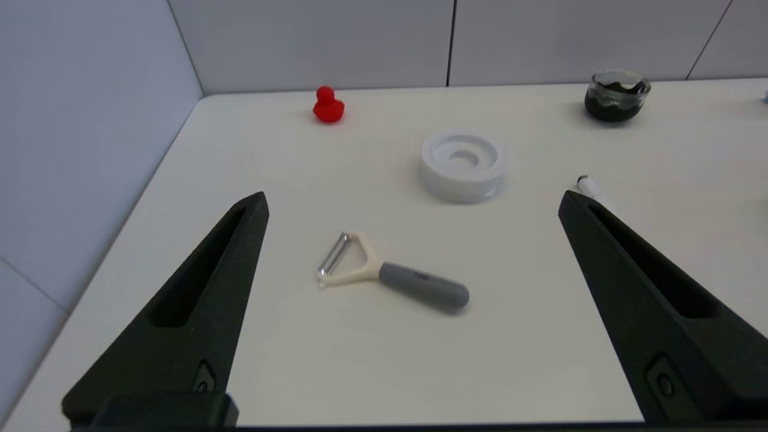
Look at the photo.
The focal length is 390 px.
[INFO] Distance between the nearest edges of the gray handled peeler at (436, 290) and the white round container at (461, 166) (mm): 112
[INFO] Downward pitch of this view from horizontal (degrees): 45
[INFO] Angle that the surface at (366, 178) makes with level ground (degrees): 0
